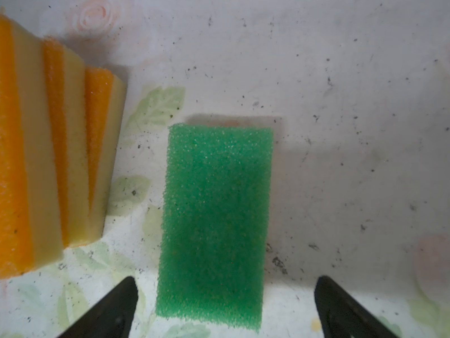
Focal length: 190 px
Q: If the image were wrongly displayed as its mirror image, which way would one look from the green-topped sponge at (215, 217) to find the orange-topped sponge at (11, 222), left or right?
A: right
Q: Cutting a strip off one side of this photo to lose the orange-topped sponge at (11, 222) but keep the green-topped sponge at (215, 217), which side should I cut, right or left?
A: left
